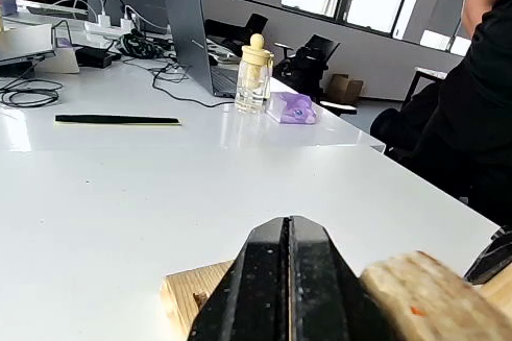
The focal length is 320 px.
the bottle - width: 0.088 metres
the bottle range from camera: 0.812 metres
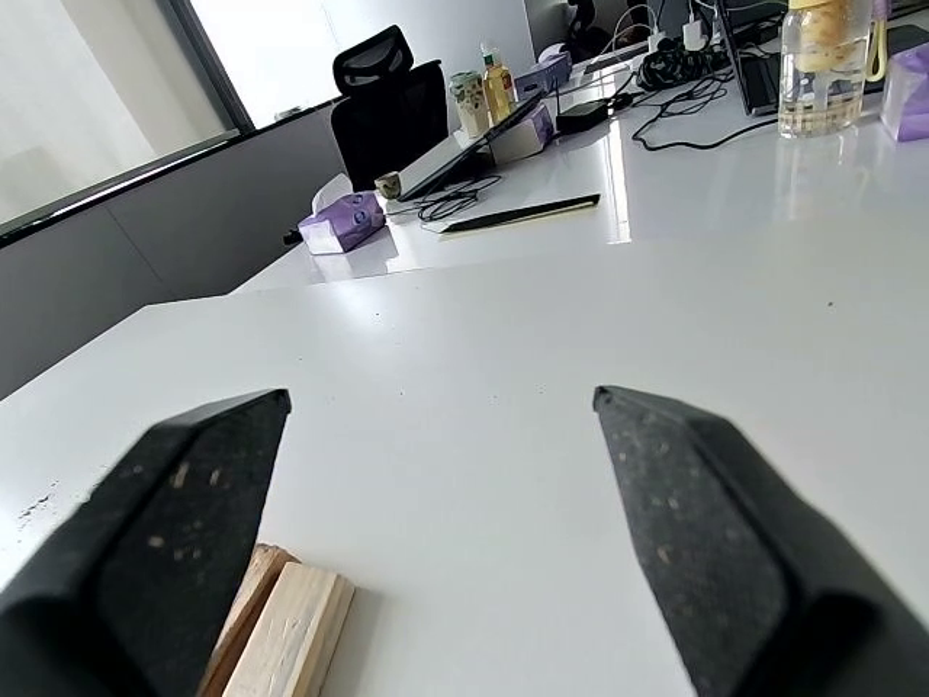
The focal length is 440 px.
the purple tissue box - width: 0.081 metres
the purple tissue box range from camera: 0.733 metres
